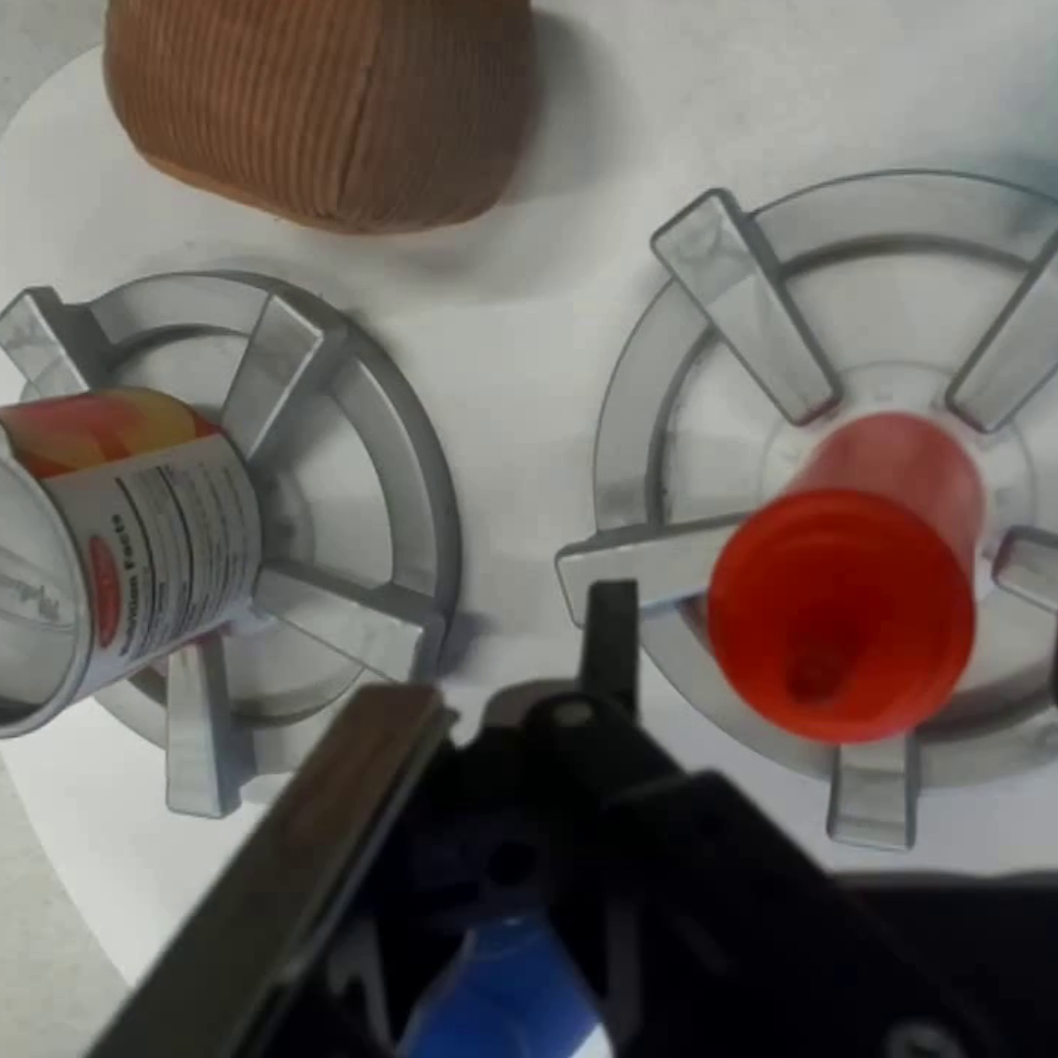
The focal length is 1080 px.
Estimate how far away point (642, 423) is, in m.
0.241
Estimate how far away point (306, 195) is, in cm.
19.3
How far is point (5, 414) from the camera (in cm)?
21.5
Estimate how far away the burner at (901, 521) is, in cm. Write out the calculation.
True size ~ 13.3 cm
Edge pixels: (834, 182), (954, 785)
Apparent size = sqrt((954 - 834)**2 + (785 - 182)**2) = 615 px
Depth = focal length * true size / apparent size = 1080 * 13.3 / 615 = 23.4 cm
